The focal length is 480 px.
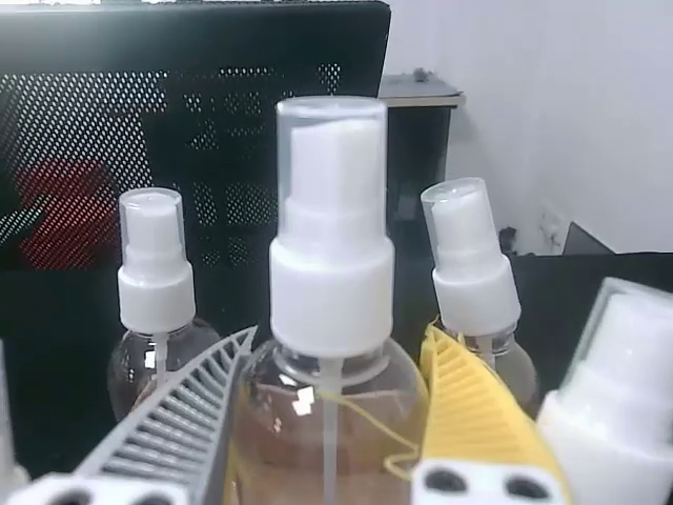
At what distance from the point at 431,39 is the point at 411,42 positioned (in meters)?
0.07

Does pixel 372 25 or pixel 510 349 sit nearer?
pixel 510 349

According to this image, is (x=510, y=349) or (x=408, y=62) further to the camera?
(x=408, y=62)

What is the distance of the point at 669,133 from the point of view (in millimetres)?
1094

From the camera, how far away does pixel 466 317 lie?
5.26 inches

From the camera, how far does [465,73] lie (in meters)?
1.72

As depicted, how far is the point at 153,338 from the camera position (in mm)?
147

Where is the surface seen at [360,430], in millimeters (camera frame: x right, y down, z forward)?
(7, 35, 90)

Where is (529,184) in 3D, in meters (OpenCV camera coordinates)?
(0.728, -0.221, 1.703)

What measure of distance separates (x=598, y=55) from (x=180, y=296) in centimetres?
154.0

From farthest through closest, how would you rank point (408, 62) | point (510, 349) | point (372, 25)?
point (408, 62)
point (372, 25)
point (510, 349)

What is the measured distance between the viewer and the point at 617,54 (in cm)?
125.9

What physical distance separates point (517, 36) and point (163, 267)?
1.74 m

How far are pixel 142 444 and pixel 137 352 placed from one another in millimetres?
72

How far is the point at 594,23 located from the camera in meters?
1.34

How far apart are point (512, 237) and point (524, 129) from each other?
387mm

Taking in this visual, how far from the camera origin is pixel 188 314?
0.15m

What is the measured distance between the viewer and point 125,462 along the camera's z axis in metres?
0.08

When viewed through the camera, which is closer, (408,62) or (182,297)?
(182,297)

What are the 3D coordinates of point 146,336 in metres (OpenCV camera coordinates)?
(-0.055, 0.027, 0.148)

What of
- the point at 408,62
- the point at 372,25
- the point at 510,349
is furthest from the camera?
the point at 408,62

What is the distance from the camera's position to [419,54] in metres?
1.76

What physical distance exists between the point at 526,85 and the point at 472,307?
5.603ft
